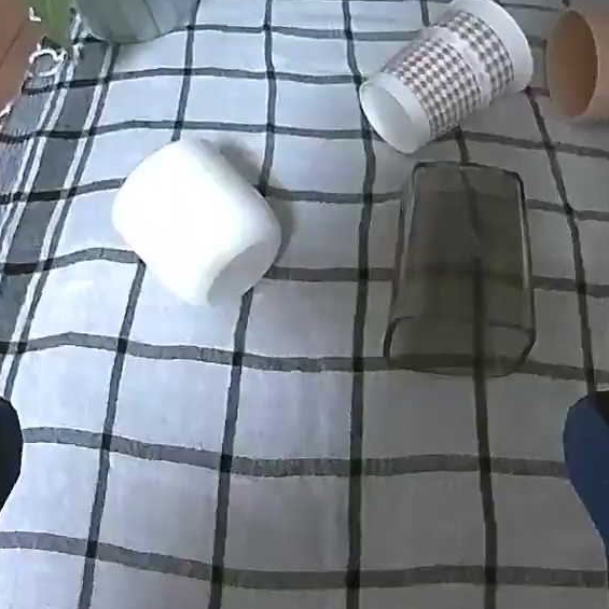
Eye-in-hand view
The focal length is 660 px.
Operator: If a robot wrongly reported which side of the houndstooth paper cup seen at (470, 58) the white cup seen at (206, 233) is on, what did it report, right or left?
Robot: right
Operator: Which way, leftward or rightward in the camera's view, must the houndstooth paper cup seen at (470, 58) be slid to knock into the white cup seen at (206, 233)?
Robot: leftward
